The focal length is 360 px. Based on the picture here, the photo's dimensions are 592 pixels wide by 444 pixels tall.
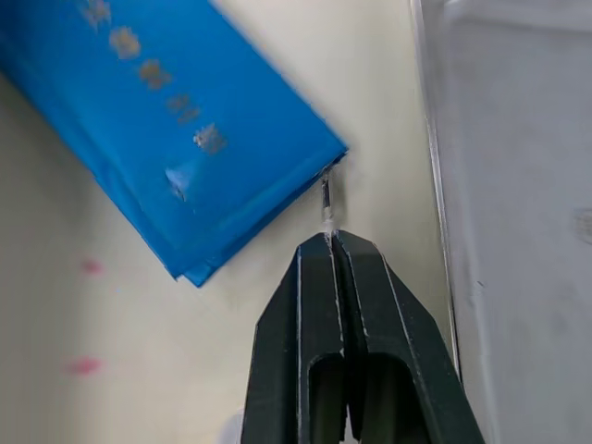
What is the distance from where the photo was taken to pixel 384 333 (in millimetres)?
60

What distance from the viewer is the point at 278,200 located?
130 mm

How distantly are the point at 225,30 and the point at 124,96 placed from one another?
50 mm

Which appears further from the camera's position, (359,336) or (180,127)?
(180,127)

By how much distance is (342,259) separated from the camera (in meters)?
0.08

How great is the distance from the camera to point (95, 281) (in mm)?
134

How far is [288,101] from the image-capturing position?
0.472ft

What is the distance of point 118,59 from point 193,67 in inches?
1.08

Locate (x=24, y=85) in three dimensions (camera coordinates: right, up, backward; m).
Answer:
(-0.098, 0.049, -0.131)

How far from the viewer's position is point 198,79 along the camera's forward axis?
0.458 ft

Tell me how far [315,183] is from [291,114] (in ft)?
0.10

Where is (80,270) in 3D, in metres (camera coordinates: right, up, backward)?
(-0.080, -0.019, -0.134)

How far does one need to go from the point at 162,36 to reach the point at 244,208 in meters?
0.08

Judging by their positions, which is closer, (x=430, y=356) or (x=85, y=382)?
(x=430, y=356)

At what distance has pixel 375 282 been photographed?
0.07m

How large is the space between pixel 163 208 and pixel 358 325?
8.5 cm

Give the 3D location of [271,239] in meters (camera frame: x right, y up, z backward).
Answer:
(-0.010, -0.008, -0.146)

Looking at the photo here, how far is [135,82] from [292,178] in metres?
0.07

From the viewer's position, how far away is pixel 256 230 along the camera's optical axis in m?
0.13

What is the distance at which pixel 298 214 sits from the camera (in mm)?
150

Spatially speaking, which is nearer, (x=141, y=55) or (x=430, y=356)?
(x=430, y=356)
